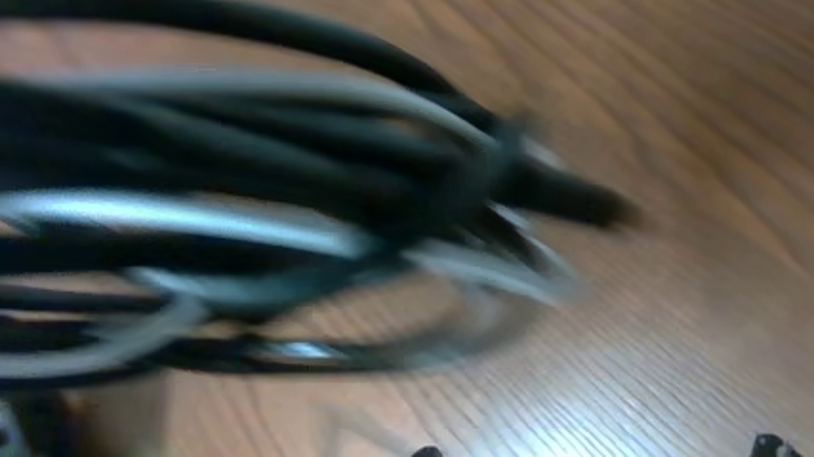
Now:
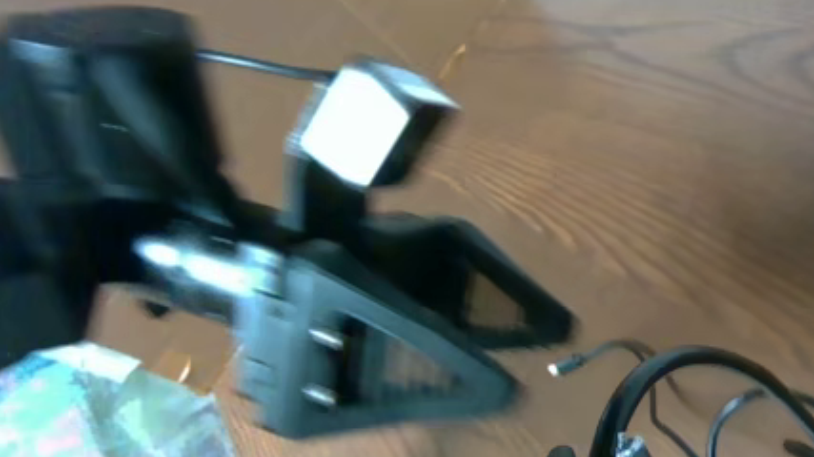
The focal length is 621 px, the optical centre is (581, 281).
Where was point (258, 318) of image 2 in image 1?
out of view
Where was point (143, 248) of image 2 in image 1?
out of view
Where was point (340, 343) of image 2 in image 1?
out of view
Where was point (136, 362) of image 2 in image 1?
out of view
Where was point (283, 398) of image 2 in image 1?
out of view
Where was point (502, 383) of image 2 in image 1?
moved
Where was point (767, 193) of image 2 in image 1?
out of view
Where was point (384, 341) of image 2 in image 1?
out of view
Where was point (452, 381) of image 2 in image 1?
moved
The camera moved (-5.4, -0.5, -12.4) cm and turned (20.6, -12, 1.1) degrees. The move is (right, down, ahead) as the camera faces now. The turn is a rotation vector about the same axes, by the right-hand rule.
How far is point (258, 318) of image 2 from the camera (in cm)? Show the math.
Same point in image 1: out of view, so can't triangulate
Depth by eye: about 21.4 cm
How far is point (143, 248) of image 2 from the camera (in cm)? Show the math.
Same point in image 1: out of view, so can't triangulate
Depth by eye: about 25.5 cm
